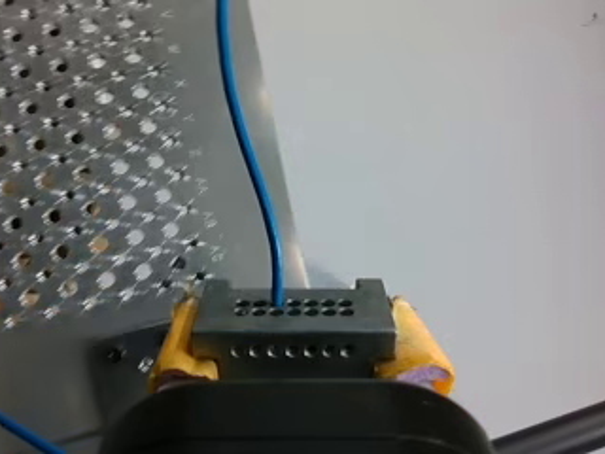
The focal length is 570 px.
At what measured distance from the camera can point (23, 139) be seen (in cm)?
30.6

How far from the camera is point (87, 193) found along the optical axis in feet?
1.025

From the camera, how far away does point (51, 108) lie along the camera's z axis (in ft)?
1.018

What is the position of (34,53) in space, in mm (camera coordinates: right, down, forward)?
(-147, -95, 313)

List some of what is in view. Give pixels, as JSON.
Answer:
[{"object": "black connector", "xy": [293, 316]}, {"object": "blue cable", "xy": [250, 171]}]

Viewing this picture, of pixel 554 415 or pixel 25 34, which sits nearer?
pixel 25 34

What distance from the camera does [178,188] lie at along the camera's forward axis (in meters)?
0.325

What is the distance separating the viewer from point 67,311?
30.6 cm

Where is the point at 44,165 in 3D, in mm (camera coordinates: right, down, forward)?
(-140, -33, 308)

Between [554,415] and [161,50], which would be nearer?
[161,50]

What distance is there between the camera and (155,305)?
31.8 centimetres

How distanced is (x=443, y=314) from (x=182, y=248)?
19.3 centimetres

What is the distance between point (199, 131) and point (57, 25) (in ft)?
0.310

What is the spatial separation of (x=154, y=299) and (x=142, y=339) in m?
0.023

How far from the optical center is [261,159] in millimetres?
339

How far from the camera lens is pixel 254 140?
339 mm

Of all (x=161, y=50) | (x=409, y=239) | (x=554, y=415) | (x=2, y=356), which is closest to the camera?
(x=2, y=356)
